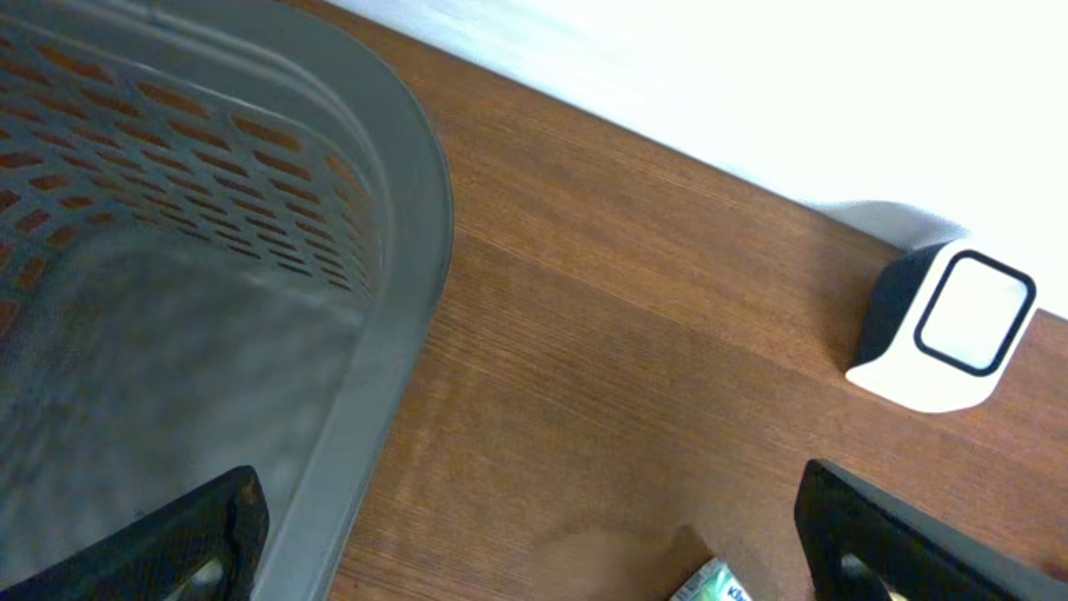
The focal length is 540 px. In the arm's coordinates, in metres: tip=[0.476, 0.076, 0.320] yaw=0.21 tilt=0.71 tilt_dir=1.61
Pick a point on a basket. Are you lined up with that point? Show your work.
Basket: pixel (227, 201)
Where the gripper would land if lowered straight down: (470, 447)
Gap right in the image ≈ -0.139 m
Gap up in the image ≈ 0.131 m
Image right, in the arm's axes = (cos(yaw), sin(yaw)) = (cos(0.21), sin(0.21)) = (0.978, 0.208)
Image up, in the arm's axes = (-sin(yaw), cos(yaw)) = (-0.208, 0.978)
Move = gap right × image right + gap up × image up = -0.139 × (0.978, 0.208) + 0.131 × (-0.208, 0.978) = (-0.163, 0.099) m
Target = tip + move = (0.476, 0.076) + (-0.163, 0.099) = (0.313, 0.175) m
Distance to move = √((-0.163)² + 0.099²) = 0.191 m
Lined up (within 0.02 m)? 0.191 ≥ 0.02, so no
